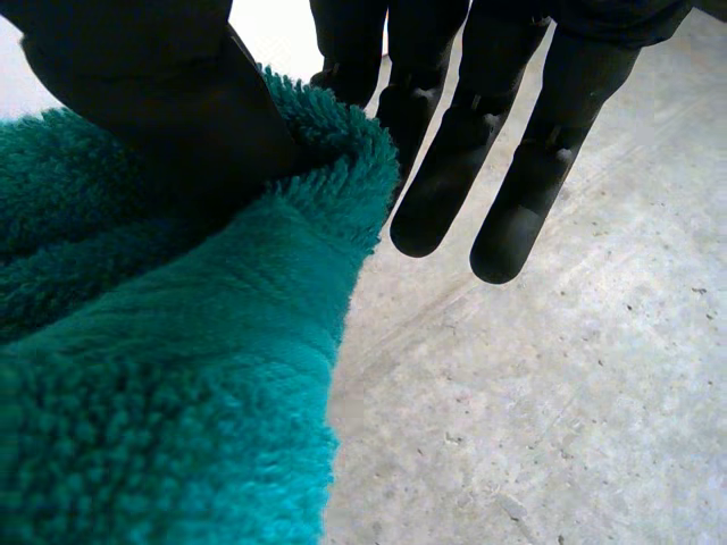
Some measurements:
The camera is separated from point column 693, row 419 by 680 mm.
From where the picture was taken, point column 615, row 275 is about 799 mm away.
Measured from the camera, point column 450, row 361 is 734 mm away.
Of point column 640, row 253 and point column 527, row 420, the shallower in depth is point column 527, row 420.
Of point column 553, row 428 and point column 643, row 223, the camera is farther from point column 643, row 223.
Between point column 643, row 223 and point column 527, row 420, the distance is 457 mm.
